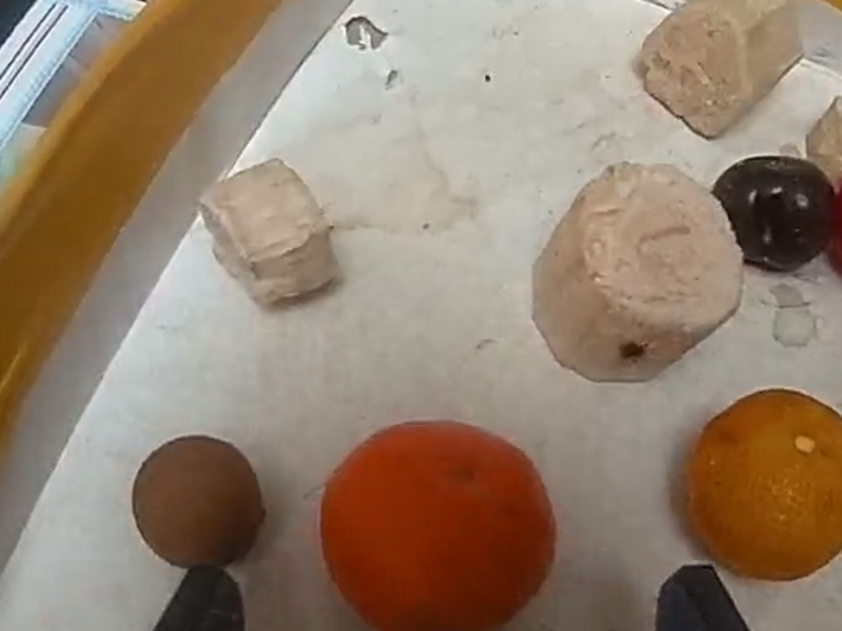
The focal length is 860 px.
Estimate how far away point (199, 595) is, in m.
0.10
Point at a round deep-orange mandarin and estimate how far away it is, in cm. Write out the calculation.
Pixel: (436, 548)
Edges: (316, 532), (555, 532)
Size in the image = 555 − 316 = 239 px
Physical size ≈ 3.5 cm
Depth = focal length × physical size / size in the image = 860 × 3.5 / 239 = 12.6 cm
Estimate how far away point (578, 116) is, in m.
0.20
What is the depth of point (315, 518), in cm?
14.2
